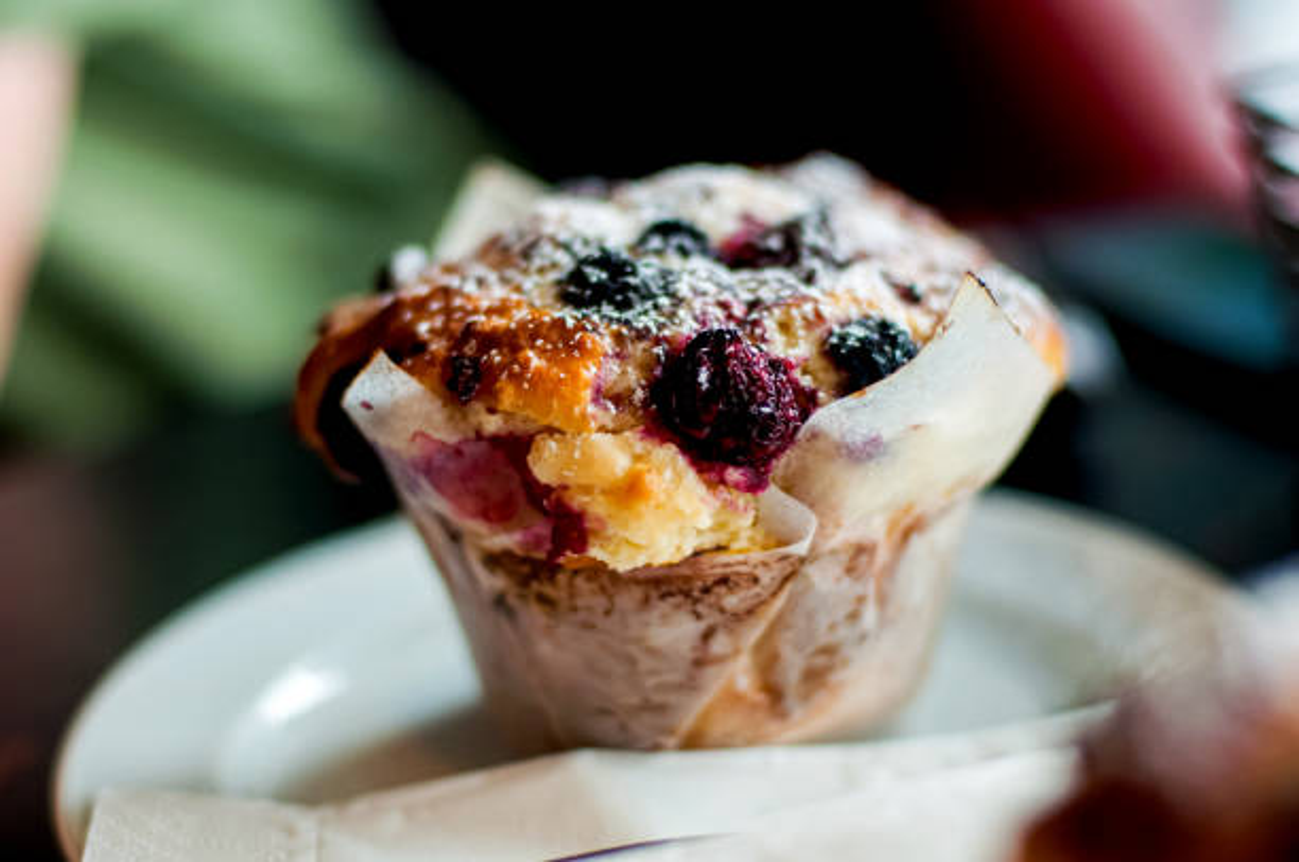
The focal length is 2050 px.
**Question:** Edge to edge, how wide is the muffin at (693, 442) (cm)?
**Answer:** 8.8 centimeters

**Question:** Edge to edge, how wide is the parchment paper wrapper at (739, 608) (cm)?
**Answer:** 7.6 centimeters

**Question:** Okay, and how long is the muffin top at (667, 334) (cm)?
**Answer:** 9.0 centimeters

